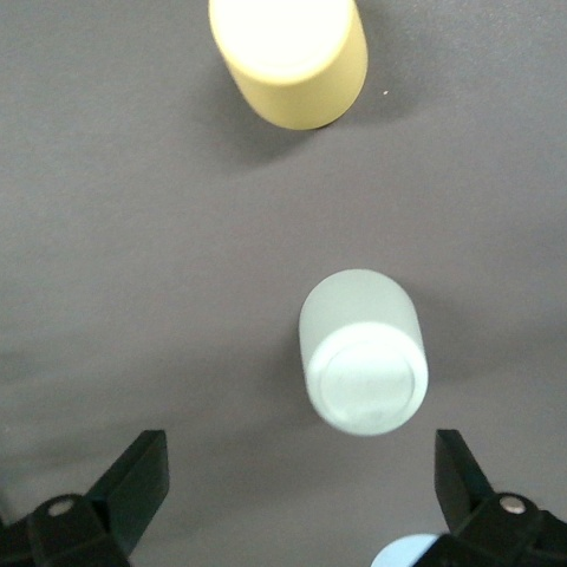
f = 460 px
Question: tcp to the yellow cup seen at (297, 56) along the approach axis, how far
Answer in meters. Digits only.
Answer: 0.034

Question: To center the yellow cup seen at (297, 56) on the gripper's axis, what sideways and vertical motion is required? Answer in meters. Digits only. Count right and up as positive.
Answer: 0.001, 0.148

